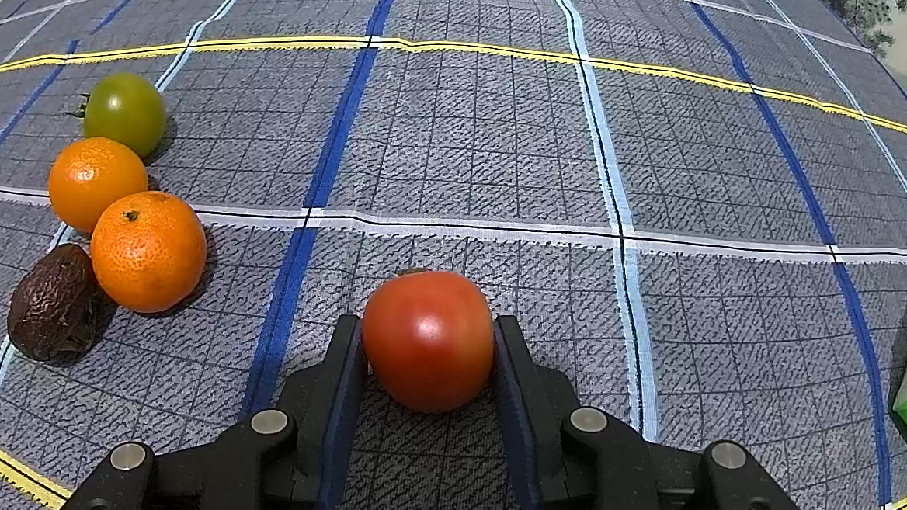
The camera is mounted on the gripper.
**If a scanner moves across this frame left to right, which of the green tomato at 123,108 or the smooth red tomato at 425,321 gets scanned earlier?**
the green tomato

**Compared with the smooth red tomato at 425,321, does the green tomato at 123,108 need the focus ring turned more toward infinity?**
yes

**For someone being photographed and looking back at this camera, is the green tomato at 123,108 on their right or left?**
right

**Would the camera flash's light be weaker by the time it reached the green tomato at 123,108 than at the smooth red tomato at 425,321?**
yes

